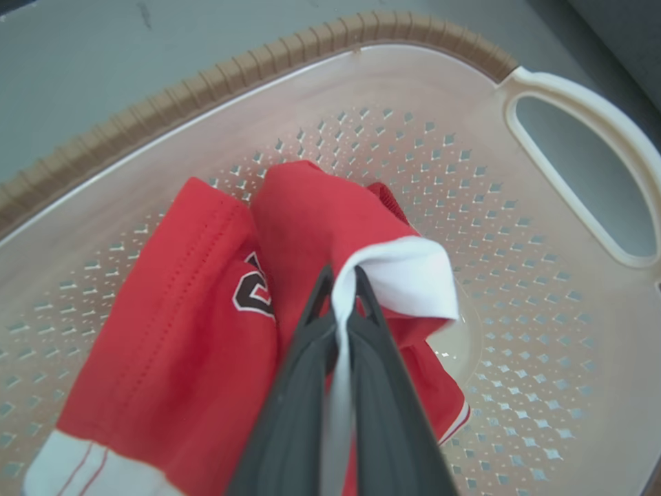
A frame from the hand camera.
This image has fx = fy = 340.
farther item, point (531, 91) vs point (476, 178): Point (476, 178).
depth to the basket at (381, 42): 0.15 meters.
front-most of point (61, 322), point (325, 44): Point (325, 44).
the basket at (381, 42) / point (570, 341) distance: 0.18 meters.
range to point (570, 341): 0.17 meters.
